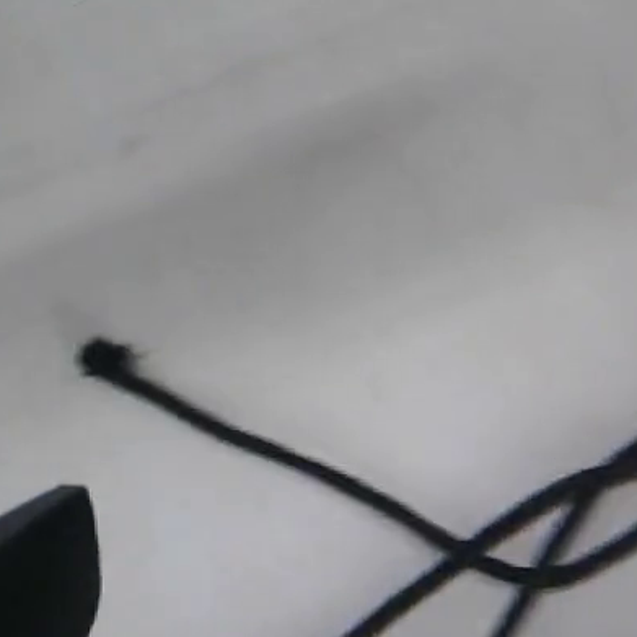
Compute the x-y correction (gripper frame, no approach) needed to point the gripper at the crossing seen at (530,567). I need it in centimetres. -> right by 4.8 centimeters / down by 10.3 centimeters
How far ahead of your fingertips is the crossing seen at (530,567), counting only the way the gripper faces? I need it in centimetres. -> 14.7 centimeters
